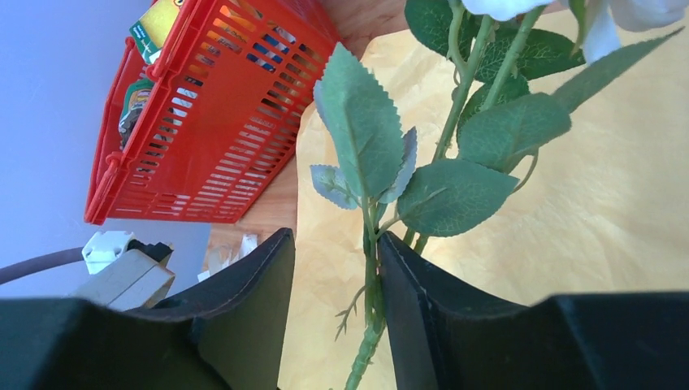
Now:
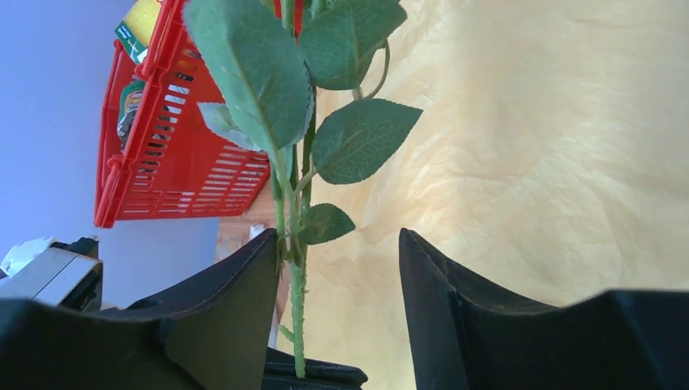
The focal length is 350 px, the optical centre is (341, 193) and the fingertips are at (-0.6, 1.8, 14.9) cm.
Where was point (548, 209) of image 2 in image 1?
[548, 249]
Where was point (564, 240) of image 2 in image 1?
[562, 281]
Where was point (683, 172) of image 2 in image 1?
[687, 226]
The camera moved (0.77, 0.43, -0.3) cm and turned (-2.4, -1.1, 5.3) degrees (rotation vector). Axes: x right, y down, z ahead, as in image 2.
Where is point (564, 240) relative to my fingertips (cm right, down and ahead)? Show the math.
Match in image 1: (562, 281)
Lens distortion: small, but the parallax is too slight for a reliable depth
Depth ≈ 25.8 cm
Right of the camera ≈ 16.7 cm
Down from the camera ≈ 3.5 cm
Offset = (right, down, depth) - fingertips = (16.7, 3.5, 25.8) - (-0.6, 1.8, 14.9) = (17.3, 1.7, 10.9) cm
Between the fingers? no
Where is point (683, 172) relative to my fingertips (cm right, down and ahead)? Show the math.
Match in image 1: (687, 226)
Lens distortion: small
With the camera's turn undone = (687, 226) rotated by (2.4, 1.1, -5.3) degrees = (701, 179)
Shift in x = 701 - 683 = 18 px
Pixels from centre = 701 - 341 = 360 px
Depth = (focal length × move right - pixels from centre × move ahead) / shift = (350 × 0.77 - 360 × (-0.3)) / 18 = (269.5 - (-108)) / 18 = 377.5 / 18 = 21.0 cm
Right of the camera ≈ 20.8 cm
Down from the camera ≈ -1.2 cm
Offset = (right, down, depth) - fingertips = (20.8, -1.2, 21.0) - (-0.6, 1.8, 14.9) = (21.4, -3.0, 6.1) cm
Between the fingers? no
